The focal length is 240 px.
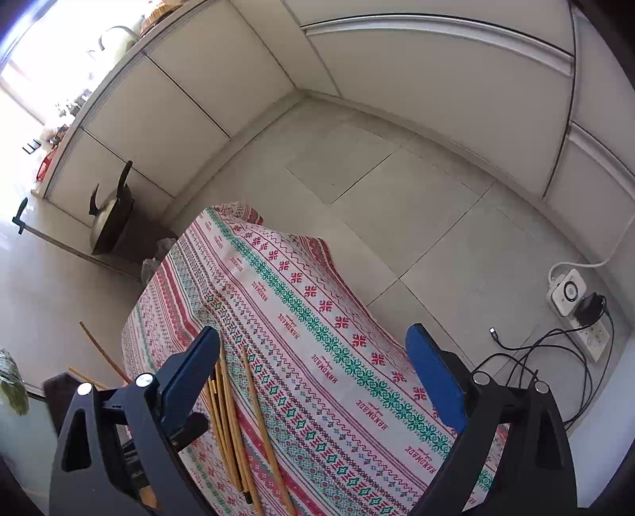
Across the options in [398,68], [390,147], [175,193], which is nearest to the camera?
[398,68]

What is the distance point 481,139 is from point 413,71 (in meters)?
0.209

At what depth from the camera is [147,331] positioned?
42.7 centimetres

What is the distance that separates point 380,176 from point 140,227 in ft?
3.009

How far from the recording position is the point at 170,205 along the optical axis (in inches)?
41.79

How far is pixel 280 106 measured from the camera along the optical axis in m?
1.013

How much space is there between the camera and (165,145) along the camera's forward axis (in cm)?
84.8

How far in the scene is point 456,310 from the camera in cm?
42.5

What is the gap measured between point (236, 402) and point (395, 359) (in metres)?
0.209

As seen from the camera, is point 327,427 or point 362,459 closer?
point 362,459

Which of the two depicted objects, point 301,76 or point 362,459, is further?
point 301,76

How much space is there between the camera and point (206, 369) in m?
0.094

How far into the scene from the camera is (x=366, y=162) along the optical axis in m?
0.689

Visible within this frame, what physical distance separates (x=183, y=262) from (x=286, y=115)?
0.954m

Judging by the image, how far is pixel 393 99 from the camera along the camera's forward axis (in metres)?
0.536

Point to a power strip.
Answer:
(572, 305)

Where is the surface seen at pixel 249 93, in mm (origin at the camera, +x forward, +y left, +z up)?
(884, 290, 764)

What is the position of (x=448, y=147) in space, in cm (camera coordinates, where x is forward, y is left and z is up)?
(54.8, -37.5, 31.7)
